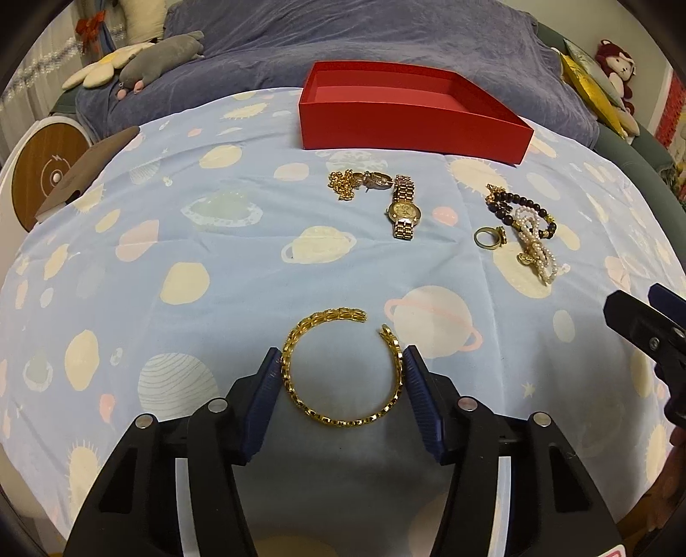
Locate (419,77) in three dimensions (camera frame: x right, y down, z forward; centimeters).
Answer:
(12.6, -35.2, 32.7)

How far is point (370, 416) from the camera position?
0.108 meters

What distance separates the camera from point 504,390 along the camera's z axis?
0.114 metres

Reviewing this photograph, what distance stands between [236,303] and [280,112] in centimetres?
27.4

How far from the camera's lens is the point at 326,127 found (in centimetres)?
20.6

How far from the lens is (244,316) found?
0.441 ft

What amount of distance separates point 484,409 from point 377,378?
5.7cm

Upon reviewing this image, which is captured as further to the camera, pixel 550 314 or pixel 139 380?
pixel 550 314

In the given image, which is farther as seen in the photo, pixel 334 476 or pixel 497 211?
pixel 497 211

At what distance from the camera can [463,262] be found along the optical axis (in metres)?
0.156

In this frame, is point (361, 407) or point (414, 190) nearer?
point (361, 407)

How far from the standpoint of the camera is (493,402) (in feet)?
0.363

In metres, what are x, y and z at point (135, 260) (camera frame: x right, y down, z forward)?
(-0.158, -0.021, 0.154)

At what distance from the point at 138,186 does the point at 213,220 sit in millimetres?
144

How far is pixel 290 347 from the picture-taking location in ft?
0.413

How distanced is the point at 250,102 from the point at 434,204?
0.327m

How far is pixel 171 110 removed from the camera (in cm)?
62.1
